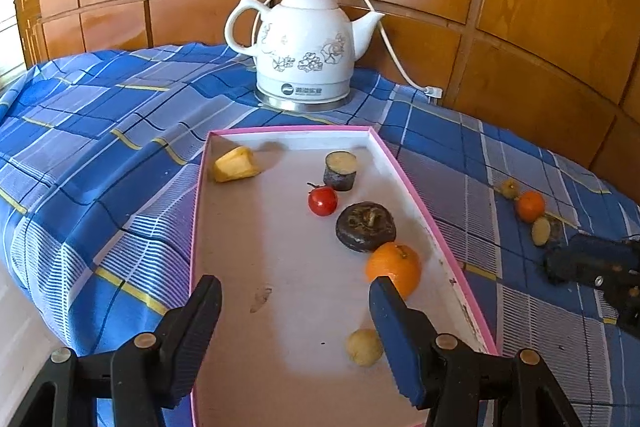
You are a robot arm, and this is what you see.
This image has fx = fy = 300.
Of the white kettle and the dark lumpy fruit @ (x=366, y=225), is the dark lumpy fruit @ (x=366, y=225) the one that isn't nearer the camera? No.
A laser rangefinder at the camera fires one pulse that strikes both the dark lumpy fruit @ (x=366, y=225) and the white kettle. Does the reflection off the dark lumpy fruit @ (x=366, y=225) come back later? No.
